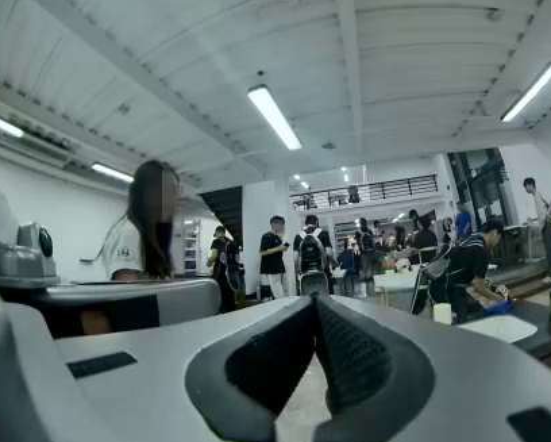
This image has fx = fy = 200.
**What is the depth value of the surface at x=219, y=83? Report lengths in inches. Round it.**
79 in

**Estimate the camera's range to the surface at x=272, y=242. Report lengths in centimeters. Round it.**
370 cm

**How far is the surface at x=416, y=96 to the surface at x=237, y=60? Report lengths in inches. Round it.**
91 in

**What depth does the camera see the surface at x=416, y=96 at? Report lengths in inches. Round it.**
79 in

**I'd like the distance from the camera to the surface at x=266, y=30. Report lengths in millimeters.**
1358 mm

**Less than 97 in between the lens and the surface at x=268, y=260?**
no

